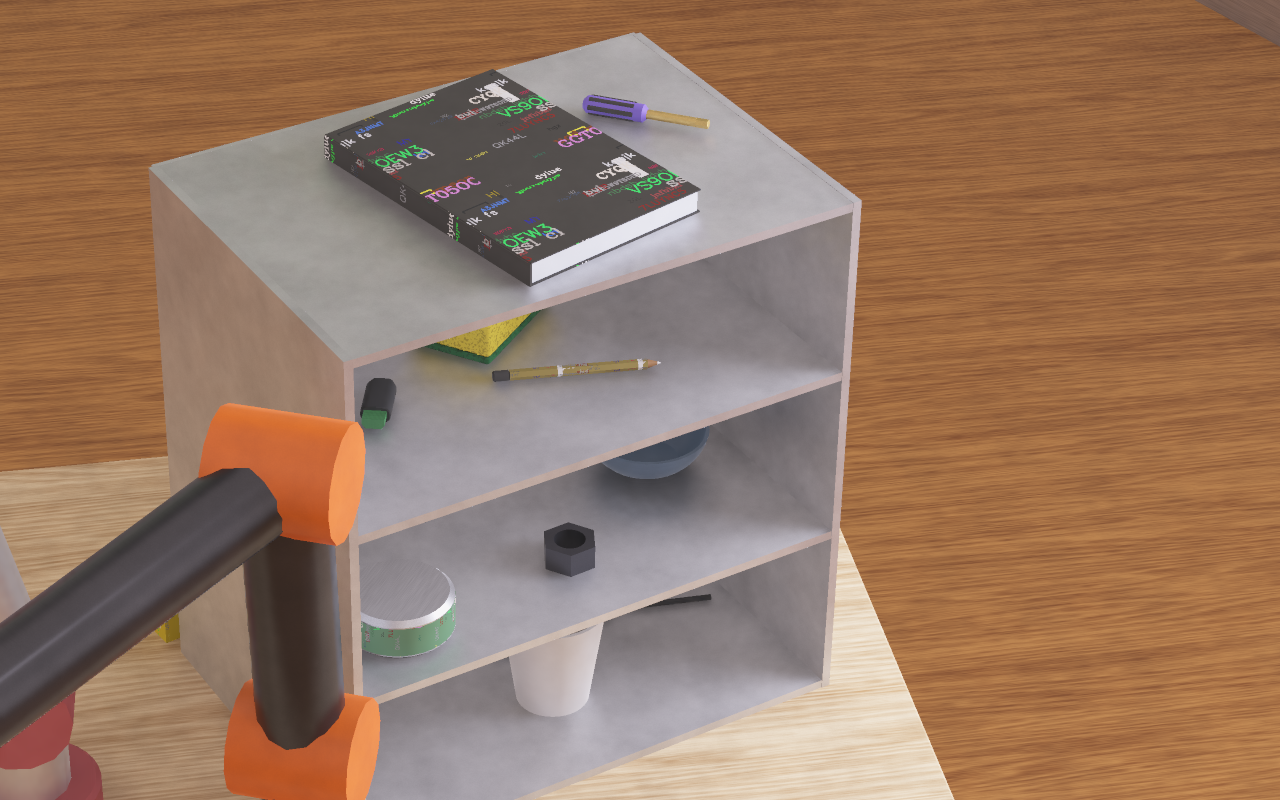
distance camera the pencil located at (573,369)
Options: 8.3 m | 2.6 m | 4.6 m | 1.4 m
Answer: 2.6 m
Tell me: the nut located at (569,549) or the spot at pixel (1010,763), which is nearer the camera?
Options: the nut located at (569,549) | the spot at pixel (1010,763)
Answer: the nut located at (569,549)
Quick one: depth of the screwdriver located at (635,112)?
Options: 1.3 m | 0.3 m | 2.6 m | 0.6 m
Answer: 2.6 m
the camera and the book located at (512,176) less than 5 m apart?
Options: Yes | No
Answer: Yes
